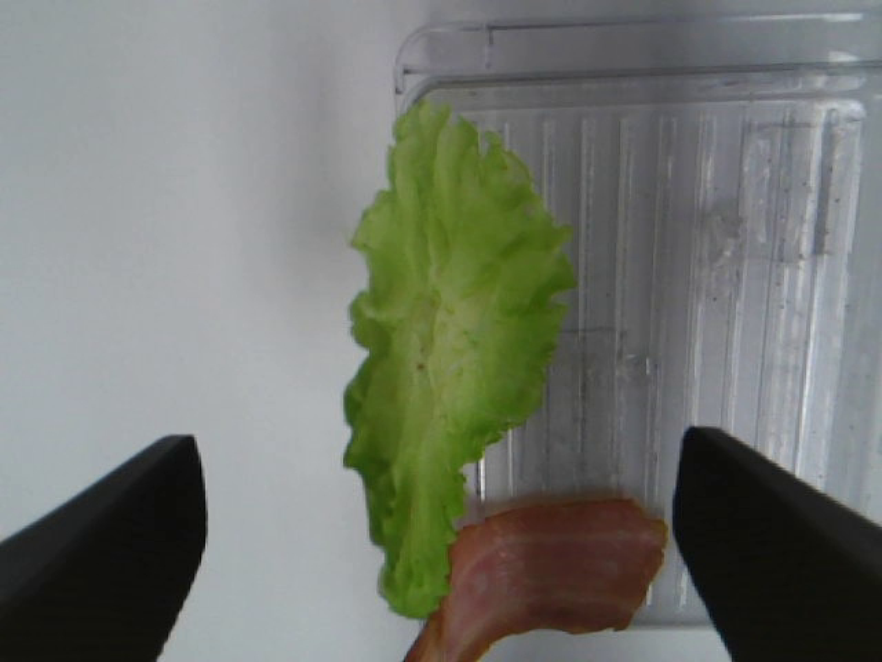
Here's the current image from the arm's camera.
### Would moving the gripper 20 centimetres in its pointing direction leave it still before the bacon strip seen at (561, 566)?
nope

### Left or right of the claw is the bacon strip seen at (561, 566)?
right

